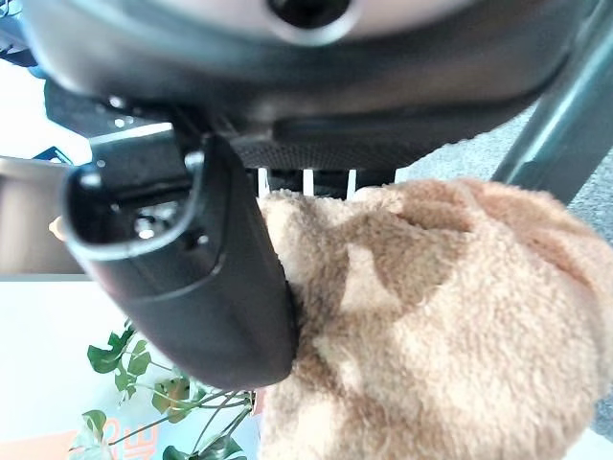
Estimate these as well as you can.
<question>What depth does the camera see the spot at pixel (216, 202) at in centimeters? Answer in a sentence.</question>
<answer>The distance from the camera to the spot at pixel (216, 202) comes out to 5.6 cm.</answer>
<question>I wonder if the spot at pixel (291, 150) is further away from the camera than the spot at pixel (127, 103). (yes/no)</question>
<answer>Yes</answer>
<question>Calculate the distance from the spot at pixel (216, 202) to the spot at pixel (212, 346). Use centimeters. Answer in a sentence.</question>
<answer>The spot at pixel (216, 202) and the spot at pixel (212, 346) sit about 3.7 cm from each other.</answer>
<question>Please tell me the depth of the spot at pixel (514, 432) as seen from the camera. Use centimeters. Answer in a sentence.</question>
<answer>The distance from the camera to the spot at pixel (514, 432) comes out to 7.1 cm.</answer>
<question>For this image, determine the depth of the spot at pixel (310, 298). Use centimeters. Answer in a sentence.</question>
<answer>Along the camera's viewing axis, the spot at pixel (310, 298) is 7.4 cm out.</answer>
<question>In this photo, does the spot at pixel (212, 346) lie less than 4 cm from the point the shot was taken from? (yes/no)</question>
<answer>No</answer>
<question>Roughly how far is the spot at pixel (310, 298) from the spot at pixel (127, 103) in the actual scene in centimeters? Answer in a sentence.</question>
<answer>The spot at pixel (127, 103) lies at a distance from the spot at pixel (310, 298) of about 5.7 cm.</answer>
